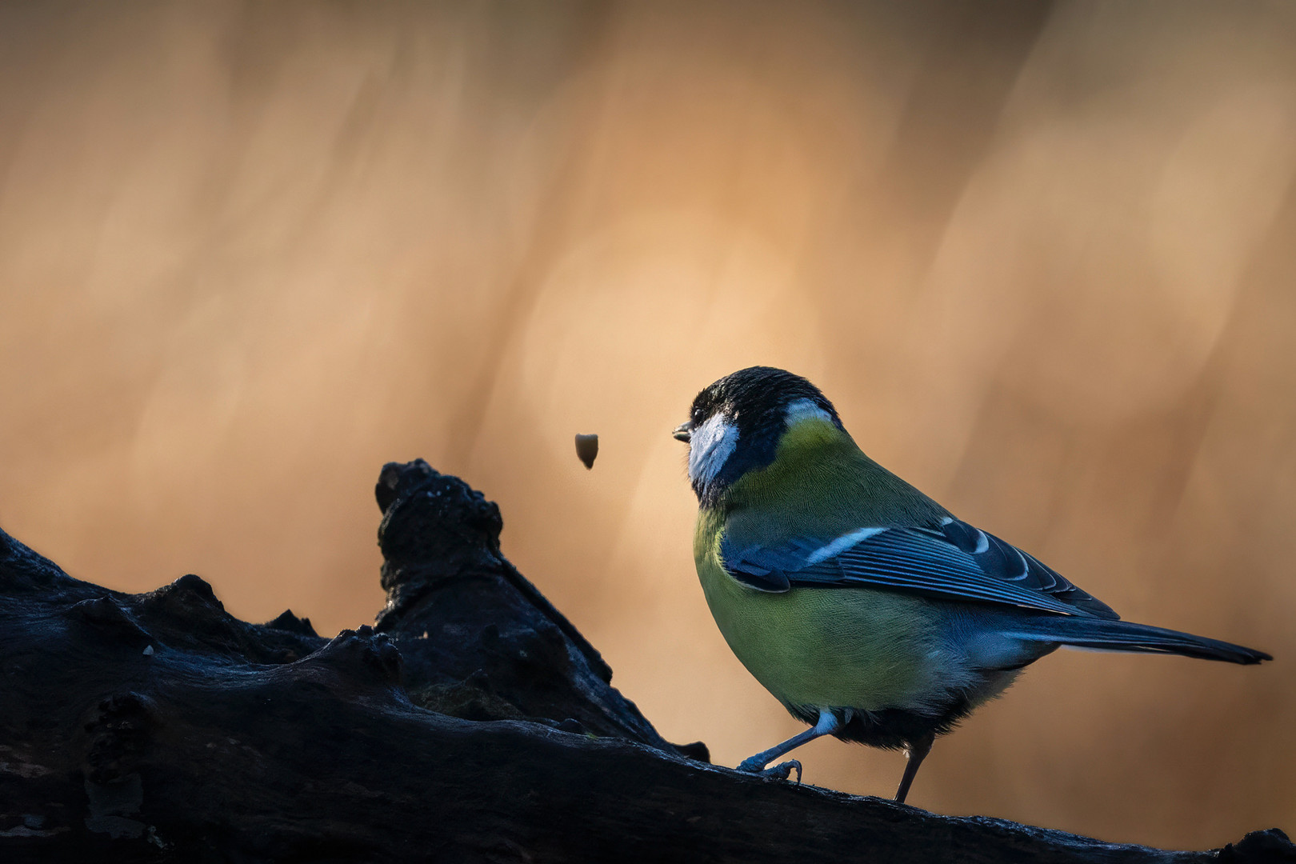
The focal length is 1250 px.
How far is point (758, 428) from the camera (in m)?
0.300
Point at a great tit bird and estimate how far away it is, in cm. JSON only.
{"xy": [866, 579], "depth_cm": 24.8}
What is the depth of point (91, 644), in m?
0.194
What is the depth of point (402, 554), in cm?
28.8
